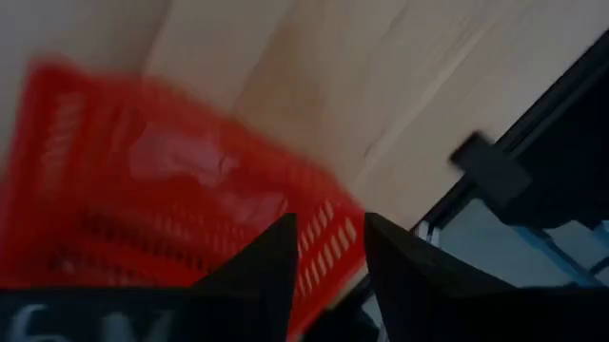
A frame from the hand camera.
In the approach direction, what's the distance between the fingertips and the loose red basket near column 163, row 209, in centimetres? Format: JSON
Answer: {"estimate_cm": 8.5}
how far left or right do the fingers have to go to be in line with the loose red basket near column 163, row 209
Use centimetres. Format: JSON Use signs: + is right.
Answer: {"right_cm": -10.5}
